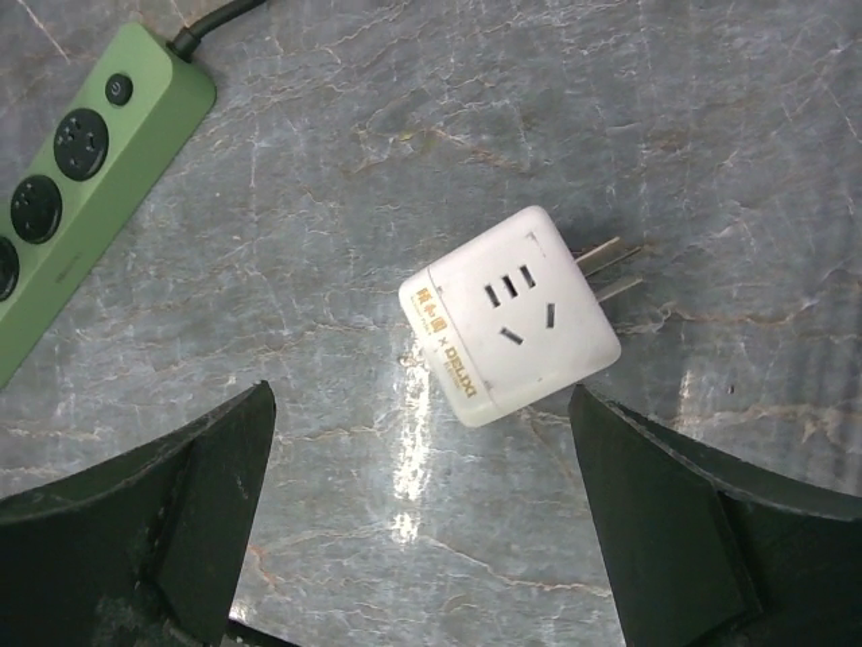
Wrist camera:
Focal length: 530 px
Q: In the frame, is the plug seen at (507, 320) right or left of the jaws?
A: Right
Q: Tell me whether the green power strip is left or right of the plug in the image.
A: Left
Q: vertically in the picture, does the plug go down or up to reach the green power strip?
A: Up
Q: Which is it for the plug to reach the green power strip: farther from the camera, or closer to it?
A: Farther
